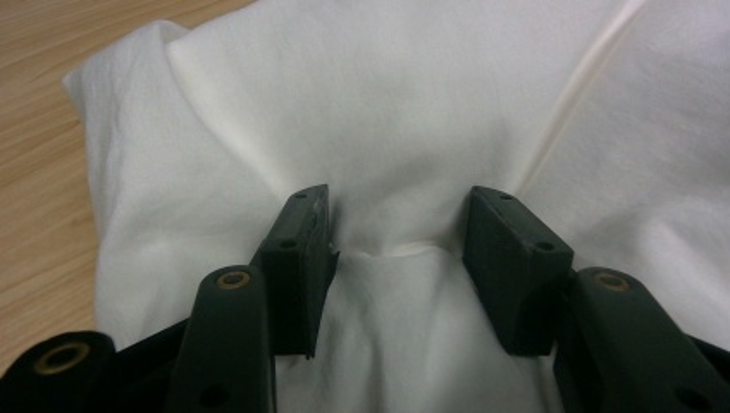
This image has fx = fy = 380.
The distance from the camera to pixel (x=419, y=305) comes out to ninety-eight millimetres.
The range offset of pixel (x=594, y=123) beyond pixel (x=520, y=241) is fifty-four millimetres.
Between pixel (x=520, y=241) and pixel (x=395, y=50), the distance is eighty-one millimetres.
The camera sees pixel (x=686, y=240) at a depth of one hundred ten millimetres.
From the look of it, pixel (x=395, y=50) is one hundred twenty-six millimetres from the camera.
From the lens, pixel (x=500, y=128) is about one hundred twenty-four millimetres away.
The camera is separated from pixel (x=410, y=219) by one hundred twenty-three millimetres.
As the crow flies, pixel (x=500, y=128) to pixel (x=594, y=123) is thirty-seven millimetres.
